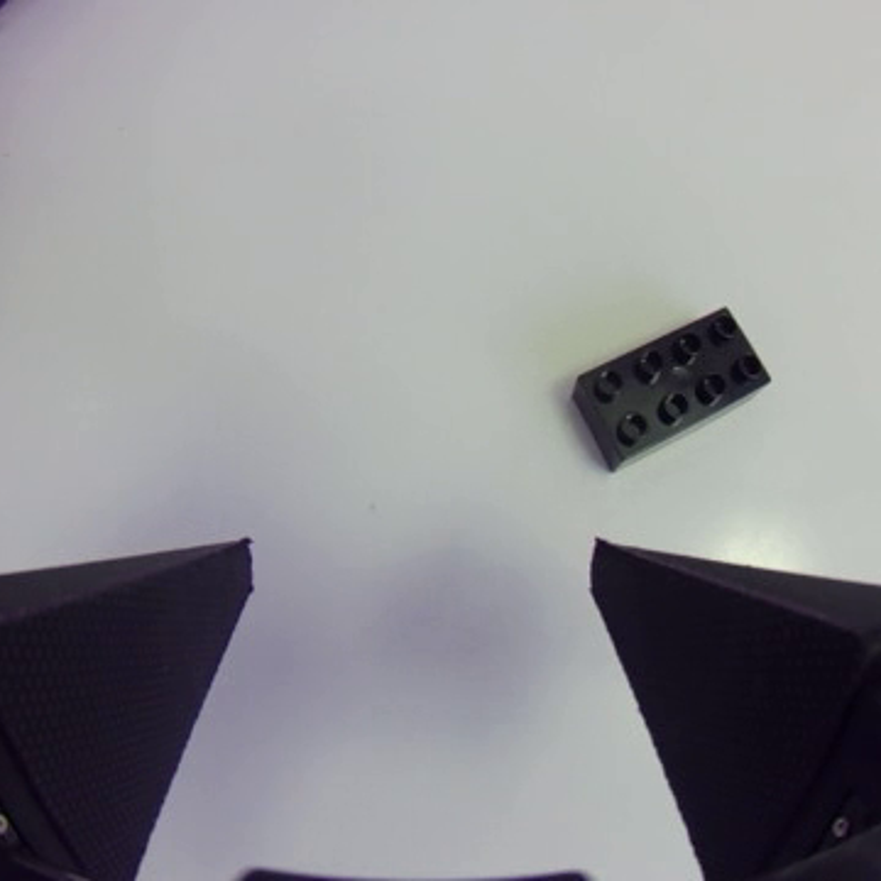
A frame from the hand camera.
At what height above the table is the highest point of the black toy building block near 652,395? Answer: 2.2 centimetres
